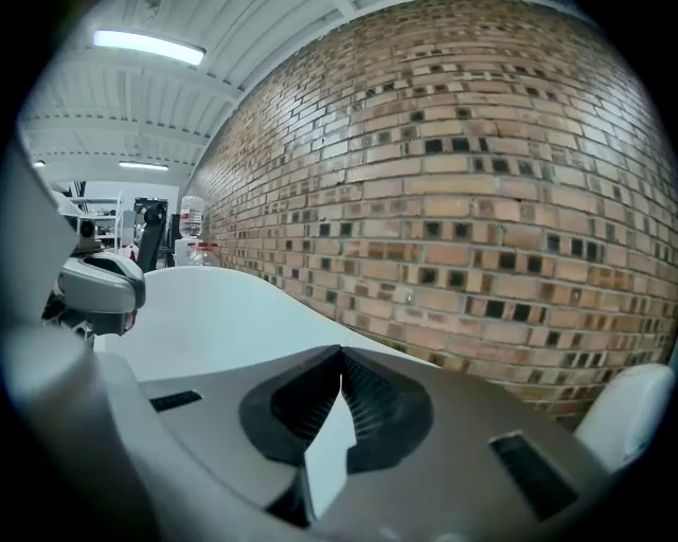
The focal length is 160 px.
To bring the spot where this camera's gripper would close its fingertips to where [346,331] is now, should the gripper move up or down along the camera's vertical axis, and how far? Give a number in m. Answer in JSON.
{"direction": "down", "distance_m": 0.144}

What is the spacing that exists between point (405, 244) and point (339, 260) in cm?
21.3

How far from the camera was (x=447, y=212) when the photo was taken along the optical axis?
33.5cm

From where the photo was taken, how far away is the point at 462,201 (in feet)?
1.02

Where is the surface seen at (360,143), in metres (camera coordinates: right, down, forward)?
(0.065, -0.406, 0.438)

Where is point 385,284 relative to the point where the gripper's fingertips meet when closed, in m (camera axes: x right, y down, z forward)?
(0.132, -0.010, 0.333)

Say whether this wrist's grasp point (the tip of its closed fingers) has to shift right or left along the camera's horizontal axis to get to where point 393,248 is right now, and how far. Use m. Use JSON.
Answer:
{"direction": "right", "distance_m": 0.150}

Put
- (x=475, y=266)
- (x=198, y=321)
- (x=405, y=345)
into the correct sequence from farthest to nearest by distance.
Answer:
(x=198, y=321)
(x=405, y=345)
(x=475, y=266)

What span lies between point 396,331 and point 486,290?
10.22 inches

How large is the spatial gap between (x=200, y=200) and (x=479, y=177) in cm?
208.2

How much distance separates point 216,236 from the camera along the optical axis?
1245 millimetres

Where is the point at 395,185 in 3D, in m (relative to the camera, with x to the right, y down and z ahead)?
(0.151, -0.228, 0.397)

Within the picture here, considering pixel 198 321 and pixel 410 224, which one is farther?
pixel 198 321

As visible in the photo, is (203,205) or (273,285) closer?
(273,285)

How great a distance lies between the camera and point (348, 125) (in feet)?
1.49

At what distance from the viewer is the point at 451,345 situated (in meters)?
0.35

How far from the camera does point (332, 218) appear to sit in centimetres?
52.1

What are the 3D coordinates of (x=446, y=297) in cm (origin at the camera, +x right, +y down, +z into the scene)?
(26.3, 7.3, 35.2)

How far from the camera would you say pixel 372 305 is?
466 mm

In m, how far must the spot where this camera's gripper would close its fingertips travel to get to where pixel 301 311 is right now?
0.51

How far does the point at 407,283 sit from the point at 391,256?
83 mm

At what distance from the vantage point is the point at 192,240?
48.91 inches

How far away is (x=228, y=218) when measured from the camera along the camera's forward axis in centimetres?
105.5

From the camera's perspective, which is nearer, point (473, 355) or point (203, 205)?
point (473, 355)

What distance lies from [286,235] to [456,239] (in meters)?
0.61

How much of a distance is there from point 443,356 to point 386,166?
0.55 m

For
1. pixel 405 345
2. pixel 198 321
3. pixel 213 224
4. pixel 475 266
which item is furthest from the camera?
pixel 213 224
